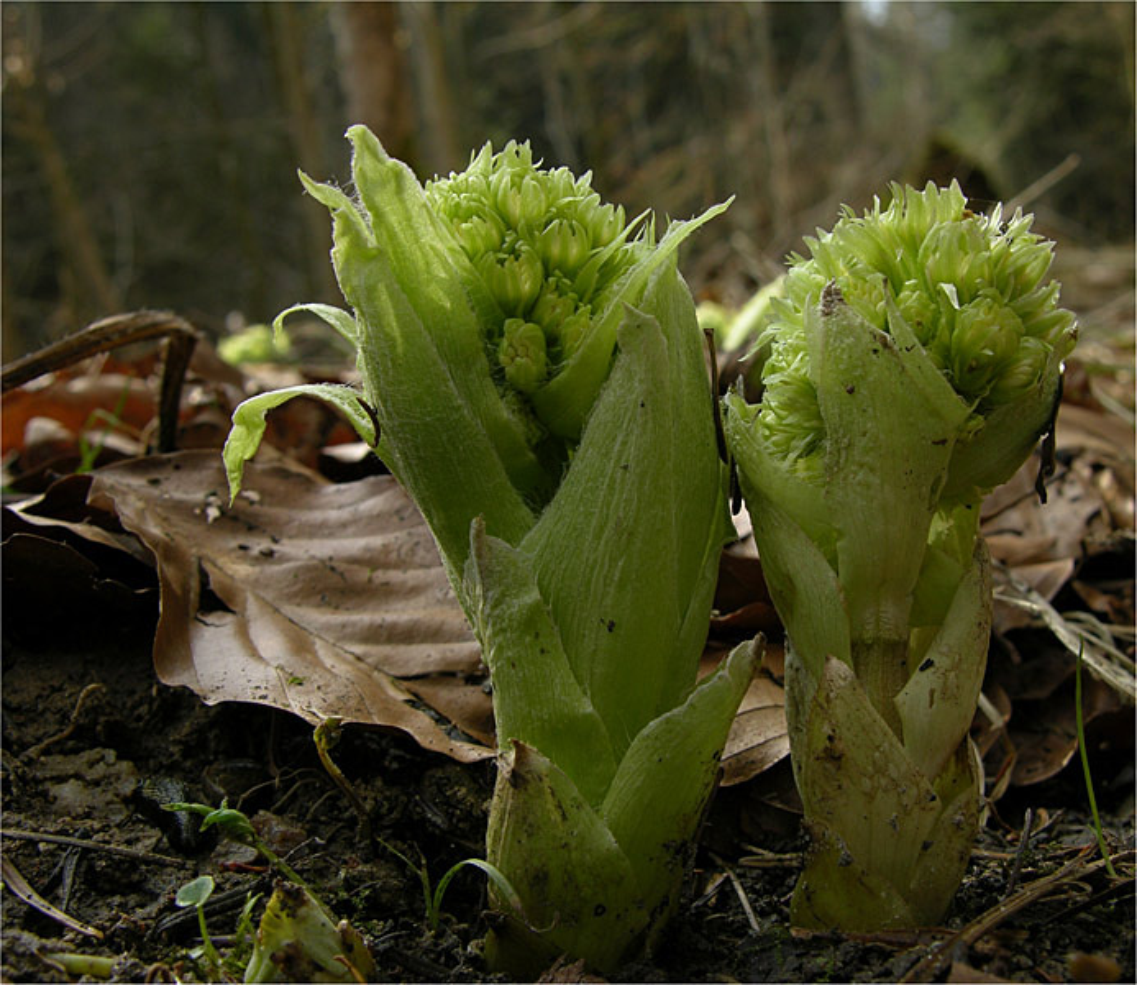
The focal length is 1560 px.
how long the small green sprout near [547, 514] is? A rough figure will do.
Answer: 106 millimeters
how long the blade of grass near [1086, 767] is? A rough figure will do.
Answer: 32 millimeters
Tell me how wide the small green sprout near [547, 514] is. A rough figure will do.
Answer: 65 millimeters
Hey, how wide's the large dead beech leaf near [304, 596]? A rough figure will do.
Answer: 45 millimeters
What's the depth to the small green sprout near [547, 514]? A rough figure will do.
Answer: 207 millimeters
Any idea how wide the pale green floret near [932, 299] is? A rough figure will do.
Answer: 38 millimeters
